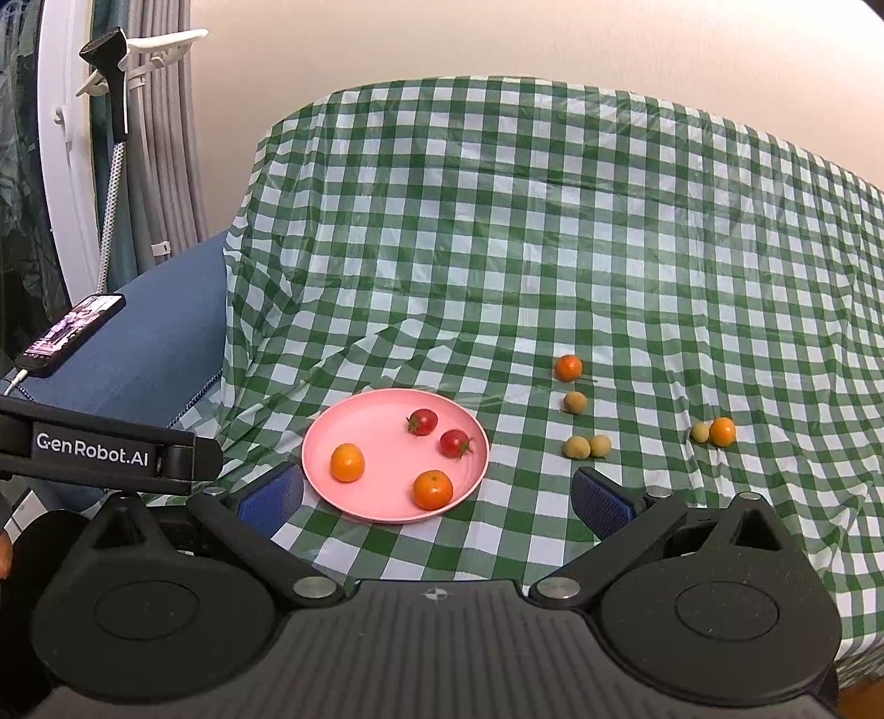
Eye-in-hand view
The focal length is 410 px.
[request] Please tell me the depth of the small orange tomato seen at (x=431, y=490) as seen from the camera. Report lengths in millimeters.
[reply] 372 millimeters.
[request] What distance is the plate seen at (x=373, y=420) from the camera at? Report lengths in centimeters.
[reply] 48.7 centimeters.
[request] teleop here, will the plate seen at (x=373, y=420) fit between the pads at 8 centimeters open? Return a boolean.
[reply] False
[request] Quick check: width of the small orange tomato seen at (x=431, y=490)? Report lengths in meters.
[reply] 0.038 meters.
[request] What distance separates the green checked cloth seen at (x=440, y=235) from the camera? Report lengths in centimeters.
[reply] 68.3 centimeters.
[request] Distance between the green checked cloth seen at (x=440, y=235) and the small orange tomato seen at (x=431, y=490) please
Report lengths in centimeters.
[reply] 46.1 centimeters.
